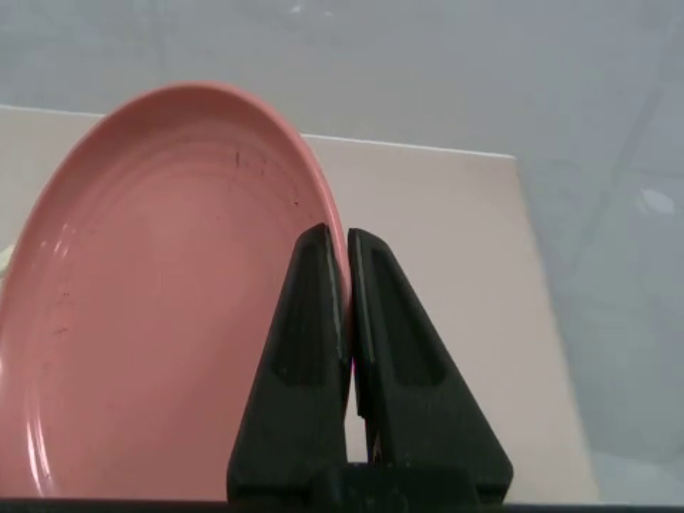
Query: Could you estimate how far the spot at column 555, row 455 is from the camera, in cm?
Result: 40.9cm
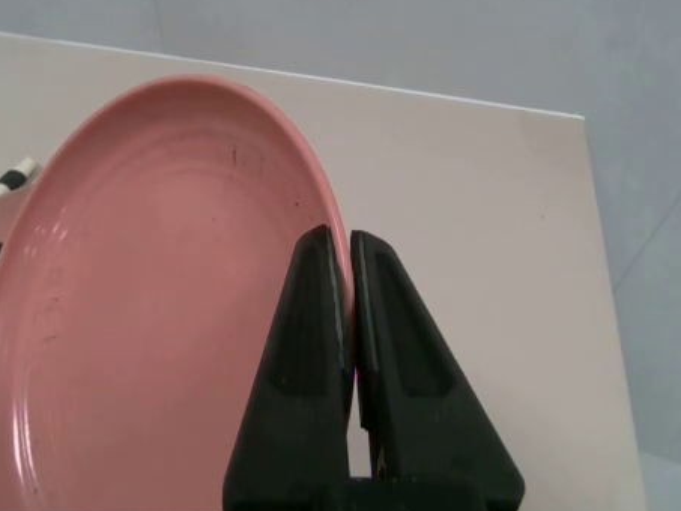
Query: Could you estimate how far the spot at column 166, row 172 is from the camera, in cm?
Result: 17.8cm
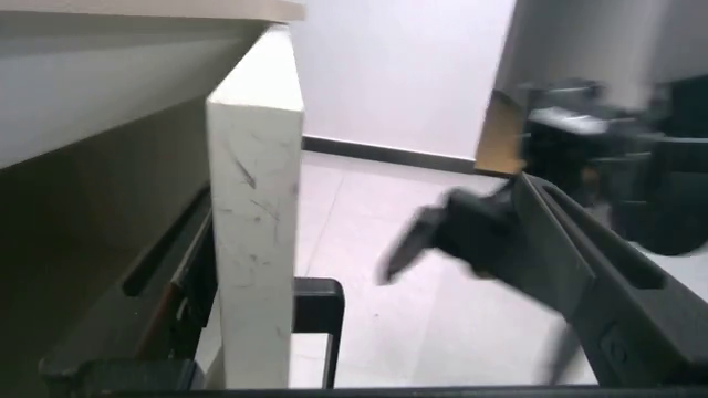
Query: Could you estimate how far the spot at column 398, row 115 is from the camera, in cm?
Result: 154.1cm
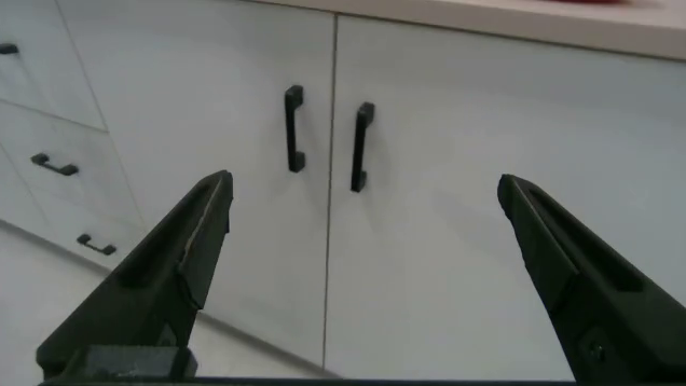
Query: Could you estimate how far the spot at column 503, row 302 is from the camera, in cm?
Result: 40.5cm
